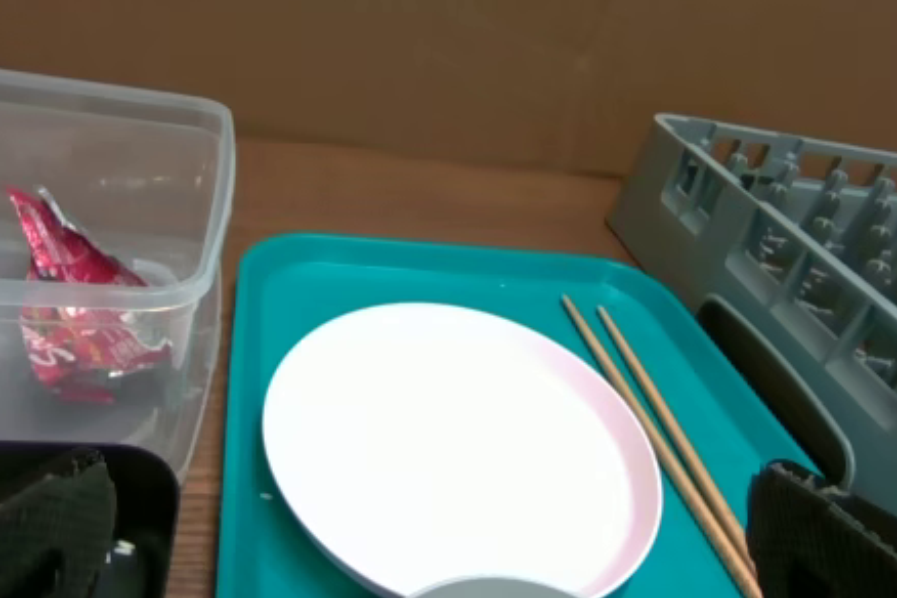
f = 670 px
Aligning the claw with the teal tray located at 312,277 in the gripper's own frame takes 7.7cm to the left and 12.8cm down.
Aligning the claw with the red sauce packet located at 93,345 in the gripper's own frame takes 11.5cm to the left and 5.4cm down.
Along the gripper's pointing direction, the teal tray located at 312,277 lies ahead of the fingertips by 30.1cm.
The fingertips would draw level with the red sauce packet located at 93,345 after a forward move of 11.6cm.
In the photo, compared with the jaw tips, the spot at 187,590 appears lower.
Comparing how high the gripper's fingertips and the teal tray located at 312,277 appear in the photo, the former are lower.
